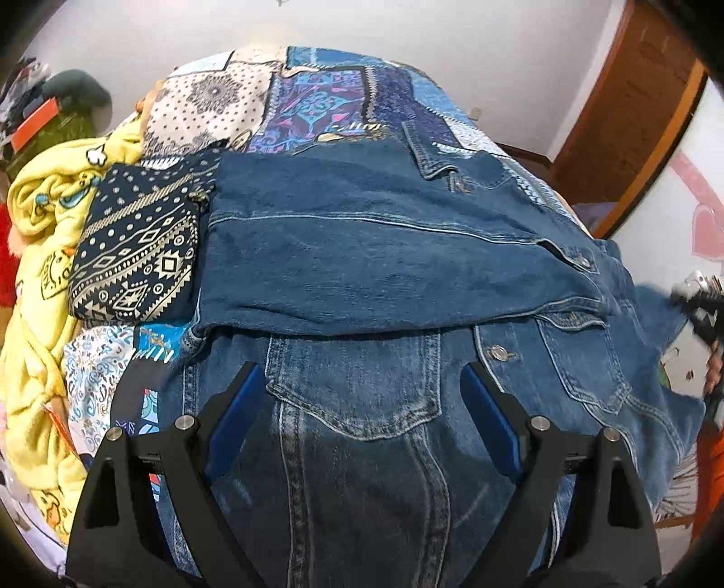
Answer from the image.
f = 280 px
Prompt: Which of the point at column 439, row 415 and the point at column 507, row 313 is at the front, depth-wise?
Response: Going with the point at column 439, row 415.

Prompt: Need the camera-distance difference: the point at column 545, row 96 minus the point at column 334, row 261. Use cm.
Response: Around 102.3 centimeters deeper.

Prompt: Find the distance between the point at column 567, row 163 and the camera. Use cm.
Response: Roughly 150.5 centimeters.

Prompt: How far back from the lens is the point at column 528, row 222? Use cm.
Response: 30.0 centimeters from the camera.

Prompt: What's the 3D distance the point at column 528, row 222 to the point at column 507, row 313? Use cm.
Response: Straight line: 16.9 centimeters.

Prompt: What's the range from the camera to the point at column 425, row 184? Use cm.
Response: Roughly 27.8 centimeters from the viewpoint.

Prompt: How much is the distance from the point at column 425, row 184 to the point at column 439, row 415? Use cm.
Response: About 22.9 centimeters, straight-line.

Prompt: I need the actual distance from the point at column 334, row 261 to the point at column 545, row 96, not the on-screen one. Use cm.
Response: They're about 209.1 centimeters apart.

